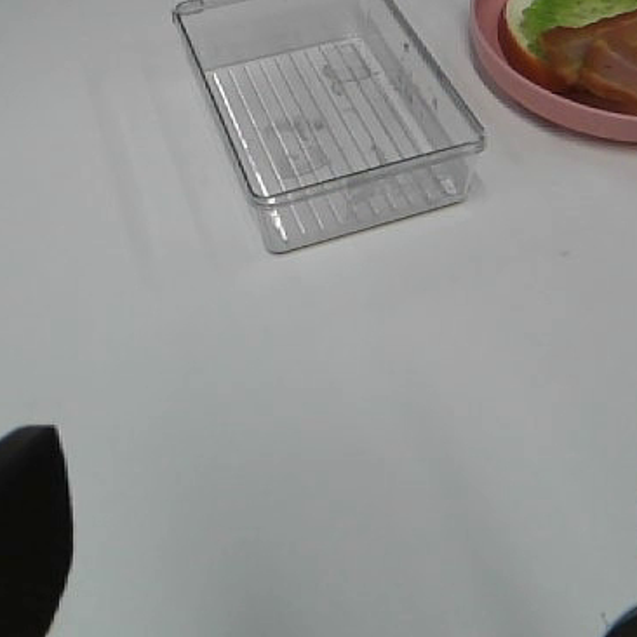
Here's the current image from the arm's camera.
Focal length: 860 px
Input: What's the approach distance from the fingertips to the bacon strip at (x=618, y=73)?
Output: The gripper's remaining advance to be level with the bacon strip at (x=618, y=73) is 16.3 inches.
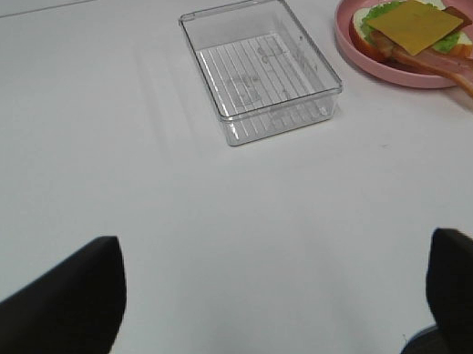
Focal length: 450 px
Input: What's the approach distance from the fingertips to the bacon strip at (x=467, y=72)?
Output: The gripper's remaining advance to be level with the bacon strip at (x=467, y=72) is 15.1 inches.
